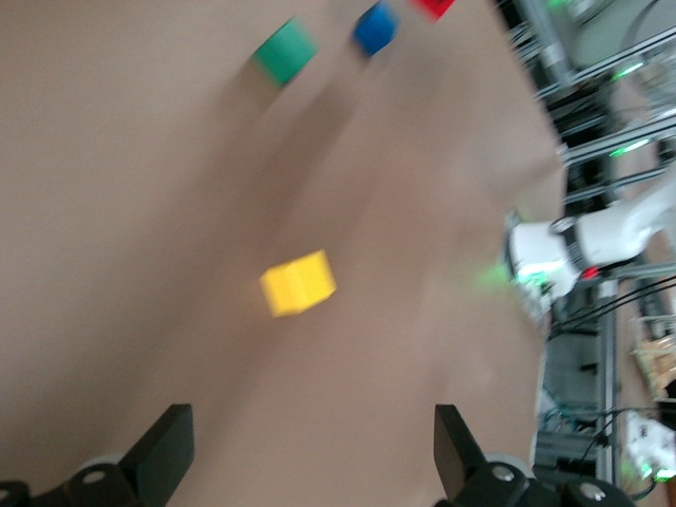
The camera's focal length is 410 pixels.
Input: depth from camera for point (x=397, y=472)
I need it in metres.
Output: 0.544
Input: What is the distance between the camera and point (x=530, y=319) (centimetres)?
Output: 95.7
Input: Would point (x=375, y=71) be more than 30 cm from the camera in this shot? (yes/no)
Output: Yes.
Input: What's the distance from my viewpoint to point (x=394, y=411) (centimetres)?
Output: 56.3
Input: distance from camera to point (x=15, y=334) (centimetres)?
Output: 29.7
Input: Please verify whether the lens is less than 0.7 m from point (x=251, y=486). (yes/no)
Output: Yes.
